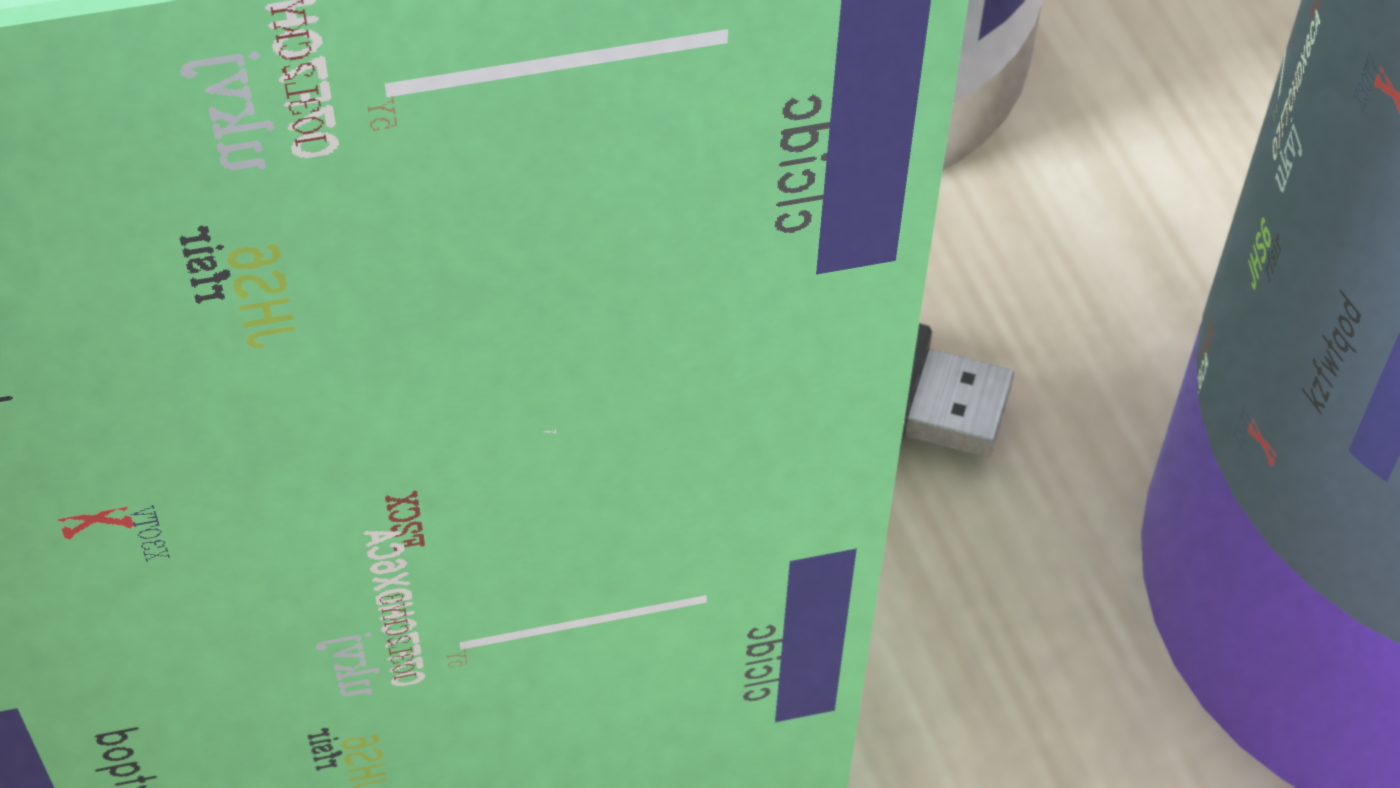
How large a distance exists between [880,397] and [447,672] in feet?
0.181

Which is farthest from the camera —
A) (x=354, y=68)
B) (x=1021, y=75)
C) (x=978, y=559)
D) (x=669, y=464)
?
(x=1021, y=75)

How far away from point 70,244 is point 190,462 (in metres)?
0.031

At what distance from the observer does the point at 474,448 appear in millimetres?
213

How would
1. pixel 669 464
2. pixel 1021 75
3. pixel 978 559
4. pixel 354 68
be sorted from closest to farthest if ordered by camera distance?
pixel 354 68
pixel 669 464
pixel 978 559
pixel 1021 75

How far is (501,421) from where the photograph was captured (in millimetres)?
211

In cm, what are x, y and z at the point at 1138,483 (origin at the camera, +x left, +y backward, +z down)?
(-5.8, -32.7, 1.2)

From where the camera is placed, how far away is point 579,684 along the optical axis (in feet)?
0.832

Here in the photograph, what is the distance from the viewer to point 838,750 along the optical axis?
0.281 meters

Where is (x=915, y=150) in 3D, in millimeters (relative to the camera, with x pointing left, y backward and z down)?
(-17, -193, -19)

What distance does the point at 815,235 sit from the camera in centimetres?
19.9

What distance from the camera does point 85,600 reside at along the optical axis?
219 mm

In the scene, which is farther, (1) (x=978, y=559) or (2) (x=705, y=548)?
(1) (x=978, y=559)

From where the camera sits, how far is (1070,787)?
0.302 meters

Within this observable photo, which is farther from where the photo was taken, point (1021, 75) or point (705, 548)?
point (1021, 75)

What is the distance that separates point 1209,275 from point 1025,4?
0.046 m

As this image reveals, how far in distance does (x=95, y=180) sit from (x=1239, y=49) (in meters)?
0.236

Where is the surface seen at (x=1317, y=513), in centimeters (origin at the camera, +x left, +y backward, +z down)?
(-6.6, -26.4, 1.3)

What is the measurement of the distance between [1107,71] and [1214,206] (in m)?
0.029

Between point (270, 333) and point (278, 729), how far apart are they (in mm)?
66

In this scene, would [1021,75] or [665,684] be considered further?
[1021,75]

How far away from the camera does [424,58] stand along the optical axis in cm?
17.2

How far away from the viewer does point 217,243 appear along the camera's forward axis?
183mm
